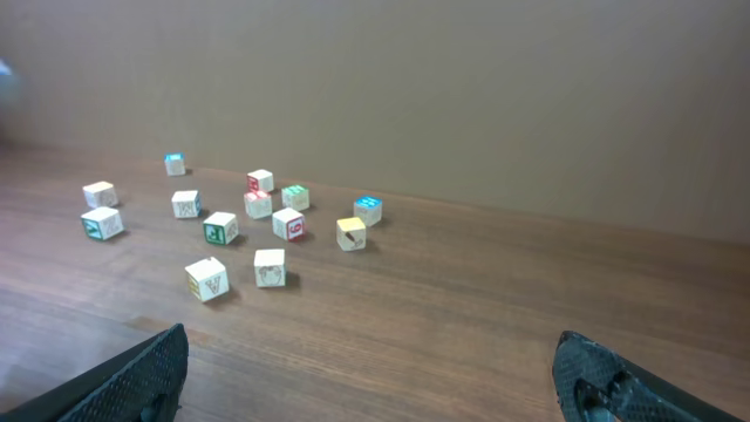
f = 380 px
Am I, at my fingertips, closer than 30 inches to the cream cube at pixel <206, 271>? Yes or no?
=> Yes
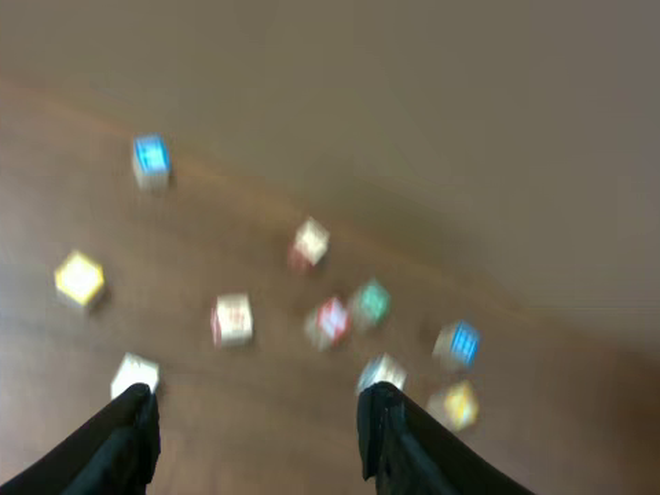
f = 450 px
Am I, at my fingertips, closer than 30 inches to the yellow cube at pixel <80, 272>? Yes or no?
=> Yes
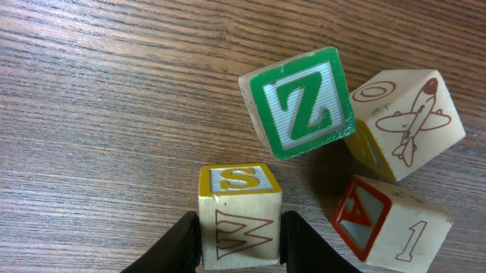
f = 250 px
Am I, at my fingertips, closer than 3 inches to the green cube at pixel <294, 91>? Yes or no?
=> Yes
